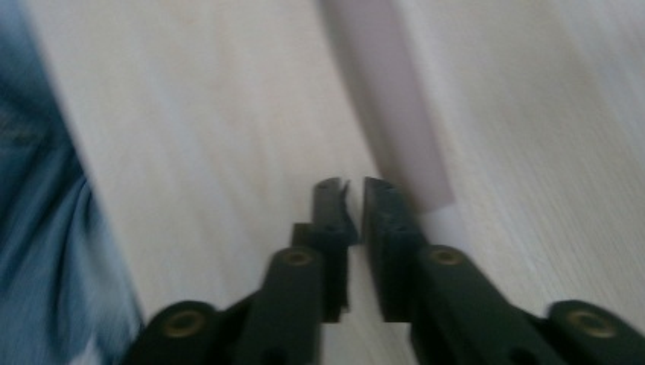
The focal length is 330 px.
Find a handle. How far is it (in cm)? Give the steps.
Location: (403, 114)
Edge pixels: (358, 116), (422, 95)
Apparent span = √((422 - 358)² + (116 - 95)²) = 67 px
True span ≈ 2.5 cm
Depth = focal length × true span / apparent span = 330 × 2.5 / 67 = 12.3 cm
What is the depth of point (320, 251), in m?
0.08
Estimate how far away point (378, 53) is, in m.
0.13
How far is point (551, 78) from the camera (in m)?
0.12
